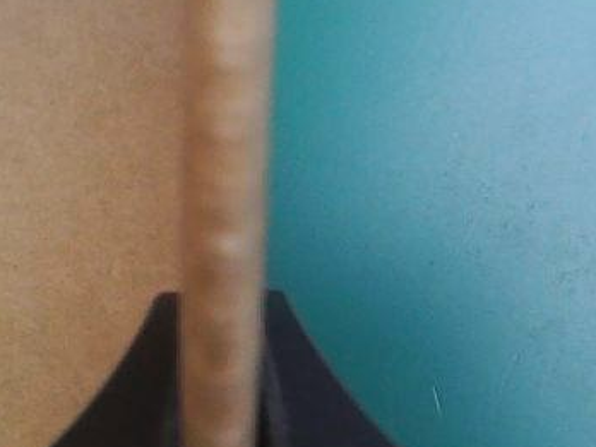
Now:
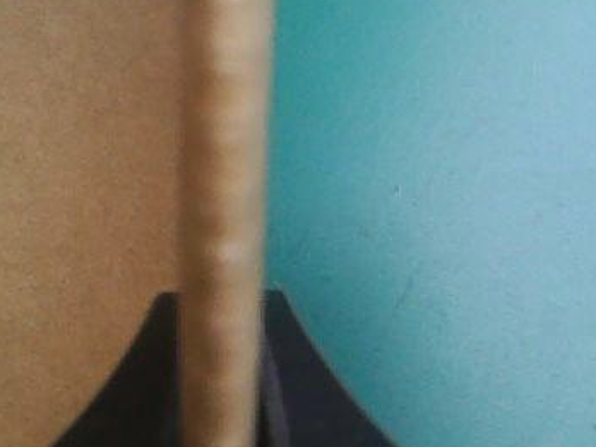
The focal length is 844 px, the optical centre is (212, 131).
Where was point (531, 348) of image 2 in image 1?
[379, 210]
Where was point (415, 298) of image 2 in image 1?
[287, 185]
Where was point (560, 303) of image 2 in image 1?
[400, 171]
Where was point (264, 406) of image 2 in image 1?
on the gripper
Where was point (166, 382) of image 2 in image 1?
on the gripper
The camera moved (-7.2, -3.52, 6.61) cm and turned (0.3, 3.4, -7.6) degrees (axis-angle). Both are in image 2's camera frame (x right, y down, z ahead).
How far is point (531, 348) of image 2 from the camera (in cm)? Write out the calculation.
Match in image 1: (379, 210)
Lens distortion: small
Corrected for the turn = (379, 210) rotated by (-0.3, -3.4, 7.6) degrees = (316, 232)
Shift in x = 316 - 531 = -215 px
Pixels from centre = 316 - 212 = 104 px
Depth = (focal length * move right - pixels from centre * move ahead) / shift = (844 * (-7.2) - 104 * 6.61) / (-215) = (-6076.8 - 687.44) / (-215) = -6764.24 / (-215) = 31.5 cm
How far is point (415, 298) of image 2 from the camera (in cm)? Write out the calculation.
Match in image 1: (287, 185)
Lens distortion: small
Corrected for the turn = (287, 185) rotated by (-0.3, -3.4, 7.6) degrees = (229, 195)
Shift in x = 229 - 415 = -186 px
Pixels from centre = 229 - 212 = 17 px
Depth = (focal length * move right - pixels from centre * move ahead) / shift = (844 * (-7.2) - 17 * 6.61) / (-186) = (-6076.8 - 112.37) / (-186) = -6189.17 / (-186) = 33.3 cm
